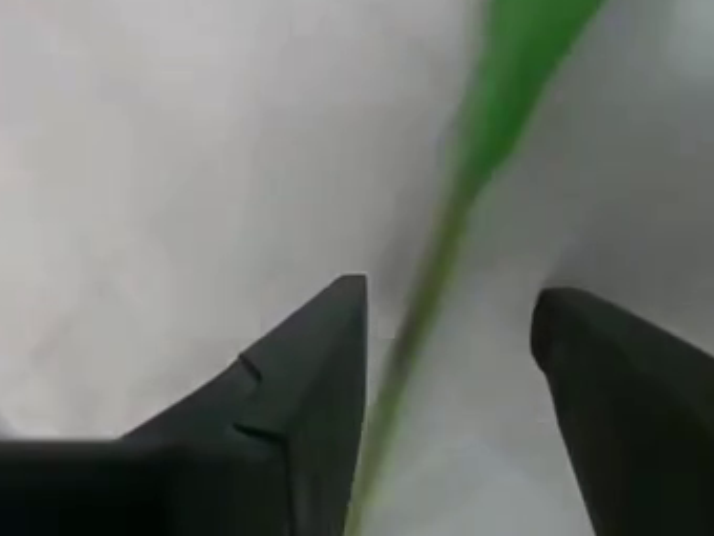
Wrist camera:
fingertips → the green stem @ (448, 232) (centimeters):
1.1
